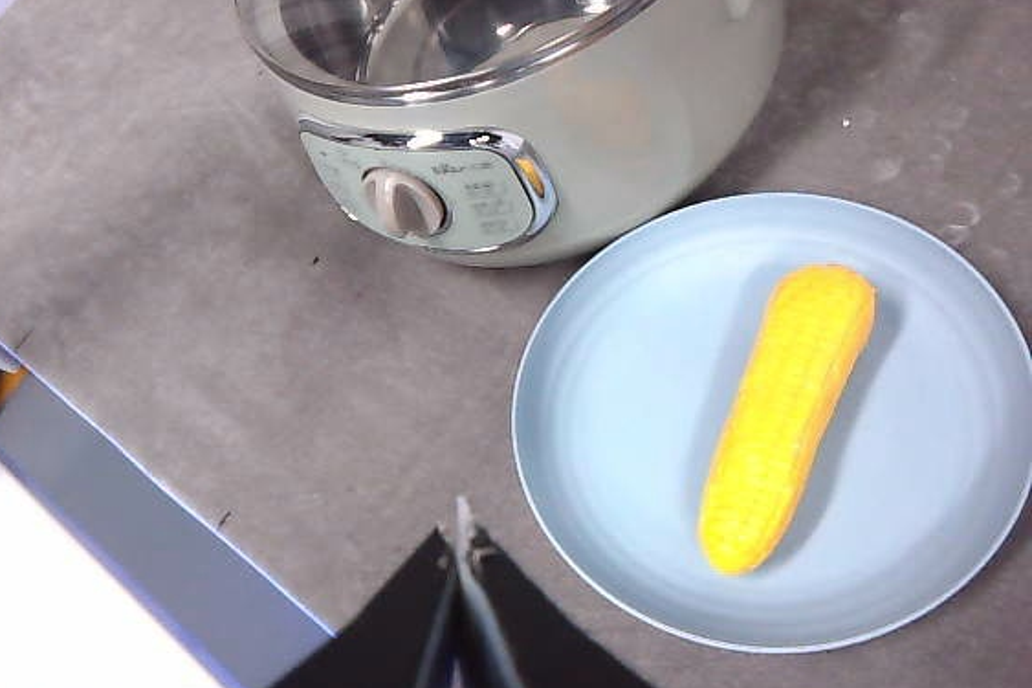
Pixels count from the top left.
* **the corn span:** 130 mm
* **the light-blue plate or the corn farther away:** the light-blue plate
